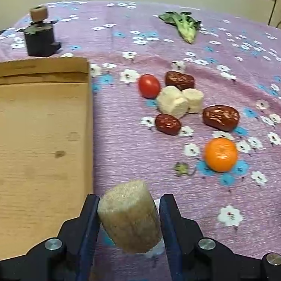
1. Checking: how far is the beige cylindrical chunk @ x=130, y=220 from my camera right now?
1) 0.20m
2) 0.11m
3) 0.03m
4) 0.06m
2) 0.11m
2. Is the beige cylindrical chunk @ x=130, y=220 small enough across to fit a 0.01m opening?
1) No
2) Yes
1) No
